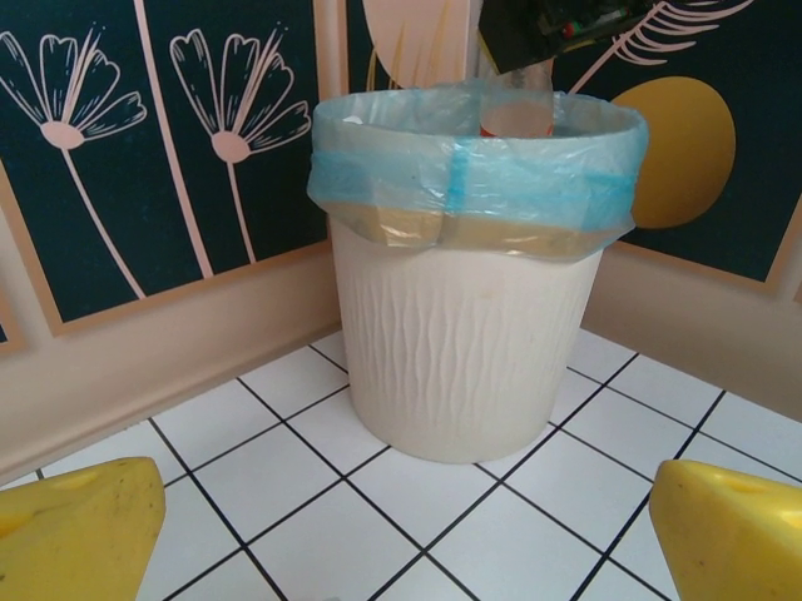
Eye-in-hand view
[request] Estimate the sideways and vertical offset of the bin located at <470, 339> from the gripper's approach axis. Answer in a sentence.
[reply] To line the gripper up with the bin located at <470, 339> in its own frame, it should move 5.3 centimeters right and 12.5 centimeters down.
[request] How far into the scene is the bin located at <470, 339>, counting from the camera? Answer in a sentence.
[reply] The image puts the bin located at <470, 339> at a depth of 38.6 centimeters.
